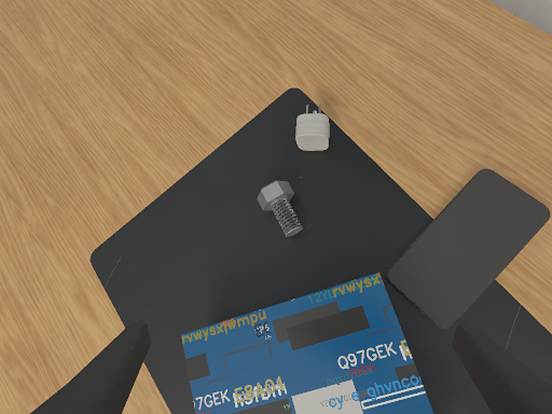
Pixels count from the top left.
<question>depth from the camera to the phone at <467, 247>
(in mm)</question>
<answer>About 295 mm from the camera.</answer>
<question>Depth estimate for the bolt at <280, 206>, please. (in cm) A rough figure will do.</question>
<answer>Maybe 32 cm.</answer>
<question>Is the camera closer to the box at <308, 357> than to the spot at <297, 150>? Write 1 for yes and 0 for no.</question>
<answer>1</answer>
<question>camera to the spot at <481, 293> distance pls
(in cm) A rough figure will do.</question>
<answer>It's 28 cm away.</answer>
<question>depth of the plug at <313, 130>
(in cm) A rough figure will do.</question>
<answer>32 cm from the camera.</answer>
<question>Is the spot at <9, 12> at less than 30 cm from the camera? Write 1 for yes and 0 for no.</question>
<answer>0</answer>
